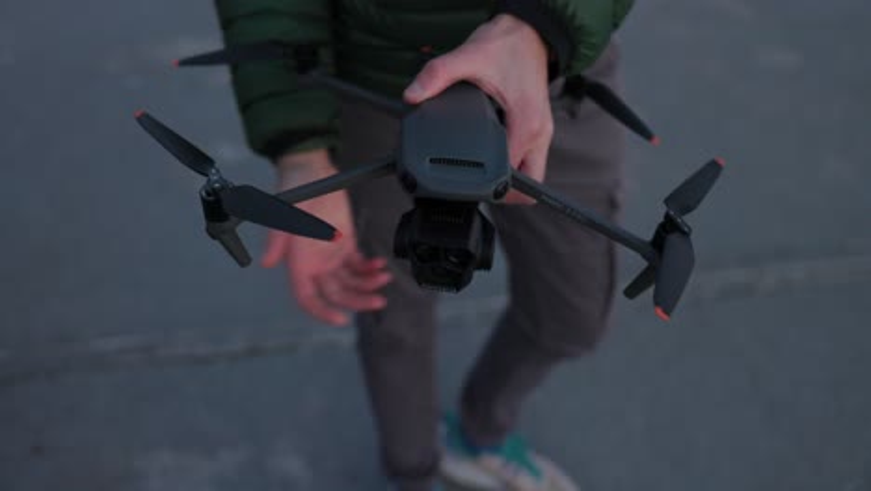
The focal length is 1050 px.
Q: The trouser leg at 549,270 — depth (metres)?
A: 1.281 metres.
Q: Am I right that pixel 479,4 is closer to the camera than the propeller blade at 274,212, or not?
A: No.
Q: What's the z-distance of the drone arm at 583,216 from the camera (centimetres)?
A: 86.2 centimetres.
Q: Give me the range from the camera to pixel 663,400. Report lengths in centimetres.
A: 180.1 centimetres.
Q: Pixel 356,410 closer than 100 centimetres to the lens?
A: No.
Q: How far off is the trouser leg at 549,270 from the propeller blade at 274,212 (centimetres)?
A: 51.5 centimetres.
